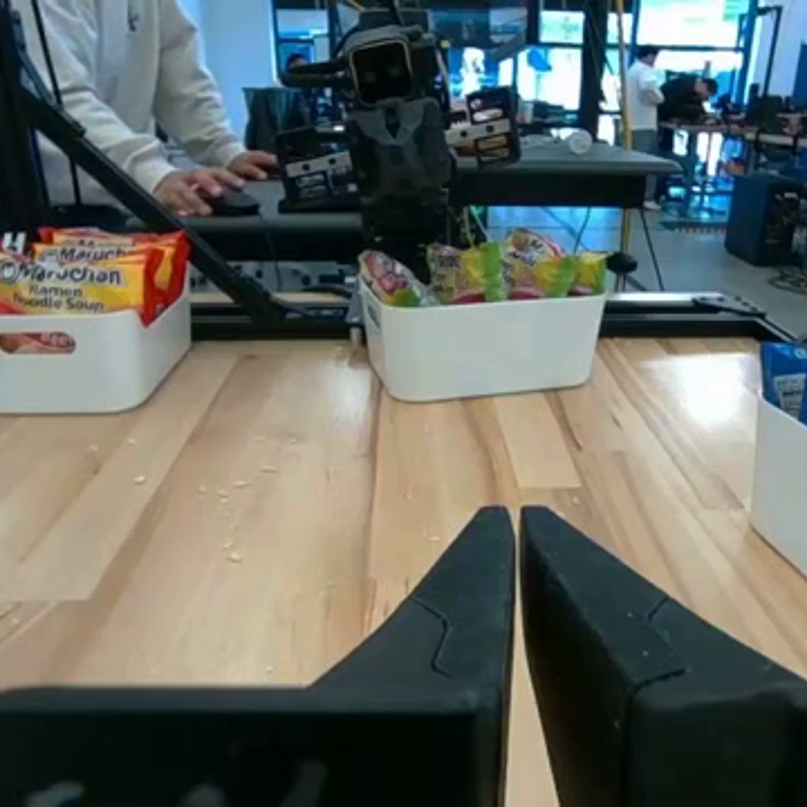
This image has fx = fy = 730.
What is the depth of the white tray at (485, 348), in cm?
61.1
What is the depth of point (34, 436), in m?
0.53
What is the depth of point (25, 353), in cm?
53.3
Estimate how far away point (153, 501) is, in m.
0.45
